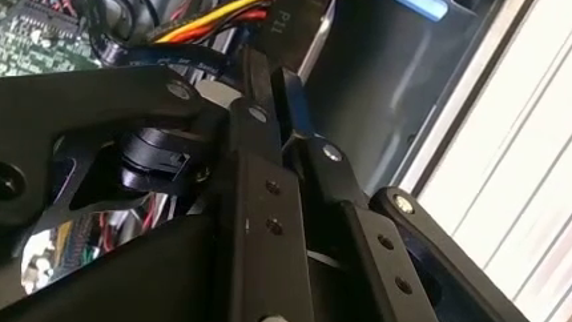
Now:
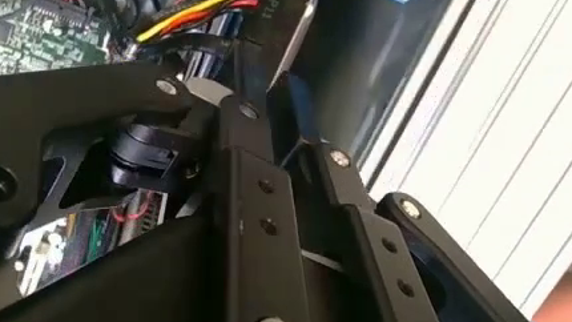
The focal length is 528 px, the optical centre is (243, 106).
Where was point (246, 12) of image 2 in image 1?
[254, 26]
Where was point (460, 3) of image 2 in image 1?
[505, 21]
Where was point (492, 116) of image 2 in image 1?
[512, 134]
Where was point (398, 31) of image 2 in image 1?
[425, 49]
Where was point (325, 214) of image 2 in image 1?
on the gripper
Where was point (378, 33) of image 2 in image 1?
[400, 51]
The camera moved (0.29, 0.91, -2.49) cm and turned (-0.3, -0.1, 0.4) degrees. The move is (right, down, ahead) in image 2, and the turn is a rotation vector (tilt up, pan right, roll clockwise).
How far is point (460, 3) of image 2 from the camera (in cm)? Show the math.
Same point in image 1: (505, 21)
Lens distortion: small
With the camera's turn undone = (505, 21) rotated by (0.3, 0.1, -0.4) degrees = (506, 16)
Disparity in x = 506 - 460 = 46 px
Pixels from centre = 506 - 243 = 263 px
Depth = (focal length * move right - pixels from centre * move ahead) / disparity = (528 * 0.29 - 263 * (-2.49)) / 46 = (153.12 - (-654.87)) / 46 = 807.99 / 46 = 17.6 cm
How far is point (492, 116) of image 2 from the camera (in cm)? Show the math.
Same point in image 1: (512, 134)
Lens distortion: small
With the camera's turn undone = (512, 134) rotated by (0.3, 0.1, -0.4) degrees = (513, 129)
Disparity in x = 513 - 492 = 21 px
Pixels from centre = 513 - 243 = 270 px
Depth = (focal length * move right - pixels from centre * move ahead) / disparity = (528 * 0.29 - 270 * (-2.49)) / 21 = (153.12 - (-672.3)) / 21 = 825.42 / 21 = 39.3 cm
